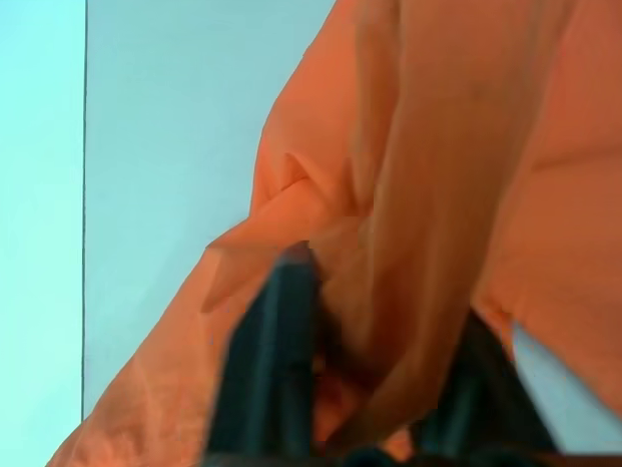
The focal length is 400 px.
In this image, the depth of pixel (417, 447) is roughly 6.7cm.
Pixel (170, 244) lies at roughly 20.3cm from the camera.
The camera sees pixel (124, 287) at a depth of 20.5cm.
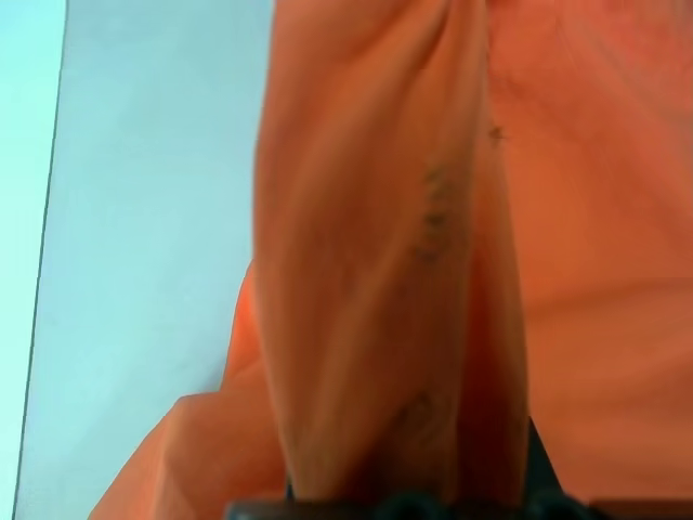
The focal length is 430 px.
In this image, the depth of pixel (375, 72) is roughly 13.3cm.
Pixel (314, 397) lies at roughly 7.1cm from the camera.
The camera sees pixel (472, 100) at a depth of 14.5cm.
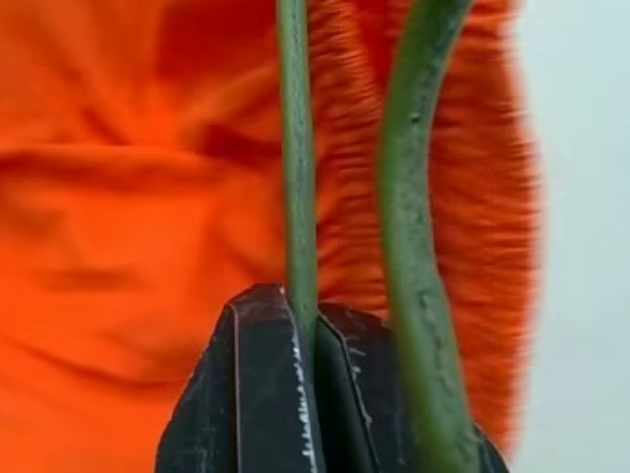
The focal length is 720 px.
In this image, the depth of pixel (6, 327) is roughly 17.5cm.
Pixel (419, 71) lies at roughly 6.0cm from the camera.
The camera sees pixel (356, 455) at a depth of 6.3cm.
